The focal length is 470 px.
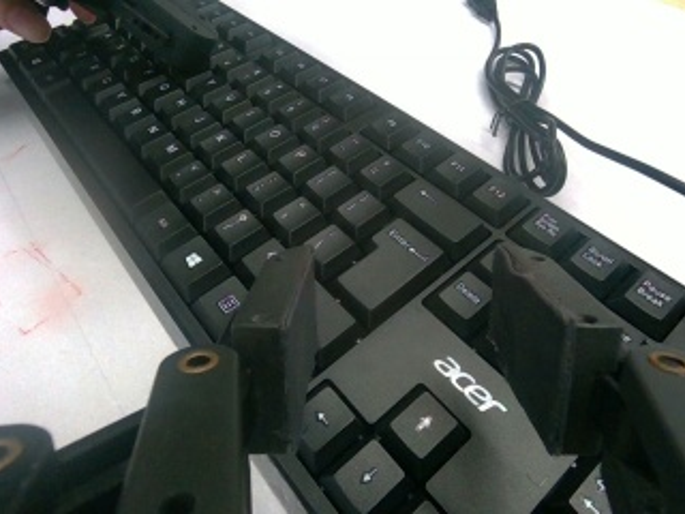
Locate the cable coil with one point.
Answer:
[525, 118]

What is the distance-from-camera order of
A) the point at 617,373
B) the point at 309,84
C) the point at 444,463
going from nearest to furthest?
the point at 617,373
the point at 444,463
the point at 309,84

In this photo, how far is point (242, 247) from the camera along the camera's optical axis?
0.164 metres

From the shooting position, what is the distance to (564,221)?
156 millimetres

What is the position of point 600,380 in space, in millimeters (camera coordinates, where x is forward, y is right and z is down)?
(70, 40, 19)

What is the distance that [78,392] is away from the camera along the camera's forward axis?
0.156 meters

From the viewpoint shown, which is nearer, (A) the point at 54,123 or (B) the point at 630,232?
(B) the point at 630,232

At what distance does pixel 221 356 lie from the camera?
7.0 cm

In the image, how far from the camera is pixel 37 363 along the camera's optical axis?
16.4 cm

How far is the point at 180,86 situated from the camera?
0.236 metres

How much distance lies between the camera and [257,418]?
0.246 feet

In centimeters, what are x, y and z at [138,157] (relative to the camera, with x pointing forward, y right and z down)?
(20.6, -8.9, -4.3)

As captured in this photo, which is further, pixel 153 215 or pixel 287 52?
pixel 287 52

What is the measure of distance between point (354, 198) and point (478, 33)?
18.8cm

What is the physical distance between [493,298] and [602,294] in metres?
0.063

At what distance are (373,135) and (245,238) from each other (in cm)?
7.3

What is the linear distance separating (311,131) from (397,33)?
0.141 metres

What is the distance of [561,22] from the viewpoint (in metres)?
0.296
